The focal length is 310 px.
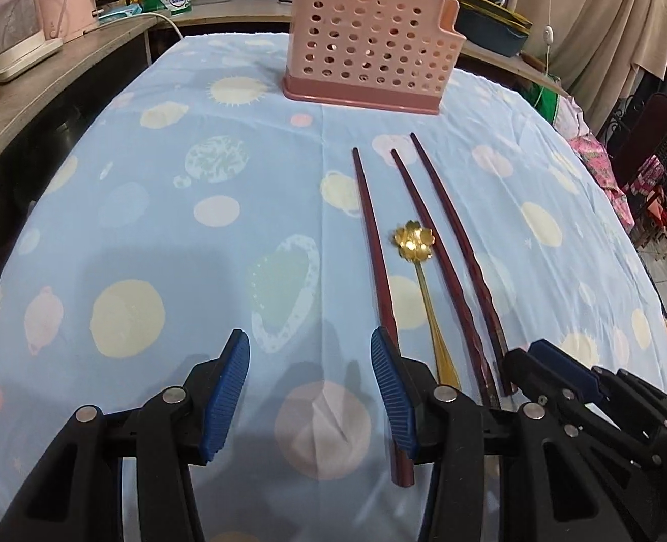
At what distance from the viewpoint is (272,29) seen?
0.509m

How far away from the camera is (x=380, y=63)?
259 millimetres

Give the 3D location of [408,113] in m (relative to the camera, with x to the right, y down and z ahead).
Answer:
(0.086, -0.172, 0.308)

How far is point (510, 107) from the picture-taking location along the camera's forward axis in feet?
1.368

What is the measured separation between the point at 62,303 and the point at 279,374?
0.137 m

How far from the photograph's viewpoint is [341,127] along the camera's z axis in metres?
0.262

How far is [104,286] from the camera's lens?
145 mm

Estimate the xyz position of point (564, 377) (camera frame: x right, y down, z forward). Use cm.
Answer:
(12.6, 5.9, 12.9)

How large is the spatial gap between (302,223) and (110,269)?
124 mm

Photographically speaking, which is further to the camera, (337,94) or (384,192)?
(337,94)

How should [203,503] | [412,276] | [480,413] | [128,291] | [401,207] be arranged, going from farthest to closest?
[401,207] > [412,276] > [128,291] > [203,503] > [480,413]

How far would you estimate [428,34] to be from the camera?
23.6 cm

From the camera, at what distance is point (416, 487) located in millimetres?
121

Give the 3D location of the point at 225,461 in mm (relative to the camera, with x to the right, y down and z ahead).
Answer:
(-46, 86, 115)

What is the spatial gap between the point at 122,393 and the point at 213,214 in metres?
0.122

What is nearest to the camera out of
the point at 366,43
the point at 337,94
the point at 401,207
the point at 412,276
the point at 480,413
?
the point at 480,413

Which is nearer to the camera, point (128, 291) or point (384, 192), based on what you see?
point (128, 291)

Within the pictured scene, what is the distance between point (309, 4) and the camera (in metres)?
0.201

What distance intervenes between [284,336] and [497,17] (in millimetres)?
899

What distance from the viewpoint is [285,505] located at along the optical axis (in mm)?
109

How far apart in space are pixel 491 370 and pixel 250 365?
134mm

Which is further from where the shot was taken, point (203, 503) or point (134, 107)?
point (134, 107)

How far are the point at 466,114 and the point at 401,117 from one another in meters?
0.115
